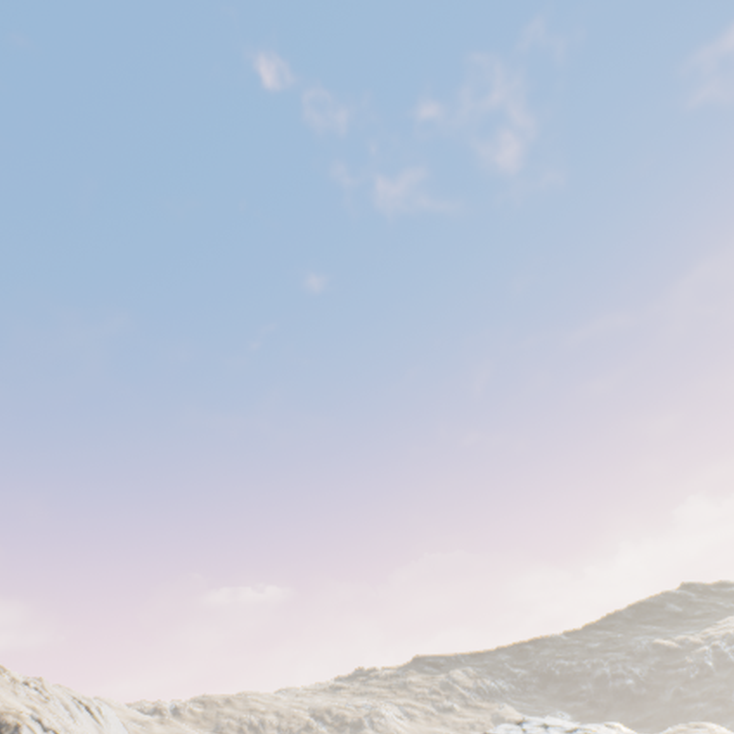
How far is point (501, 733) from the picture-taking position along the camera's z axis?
980 inches

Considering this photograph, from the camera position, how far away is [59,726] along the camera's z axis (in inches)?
1493

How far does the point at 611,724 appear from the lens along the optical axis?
79.6 ft

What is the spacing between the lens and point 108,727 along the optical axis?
6358cm

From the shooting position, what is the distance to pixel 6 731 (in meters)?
32.2

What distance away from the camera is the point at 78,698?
218 ft
